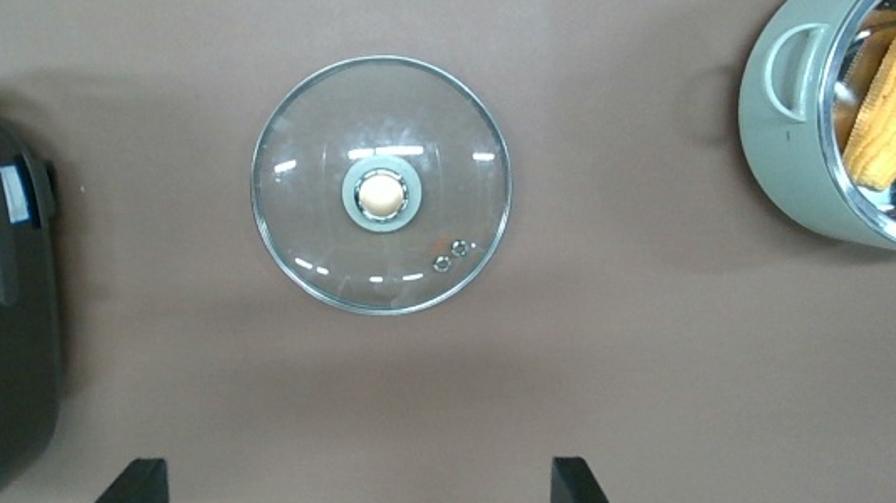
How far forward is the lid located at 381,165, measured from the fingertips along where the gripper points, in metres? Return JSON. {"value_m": 0.412}
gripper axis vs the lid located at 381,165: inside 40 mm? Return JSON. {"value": false}
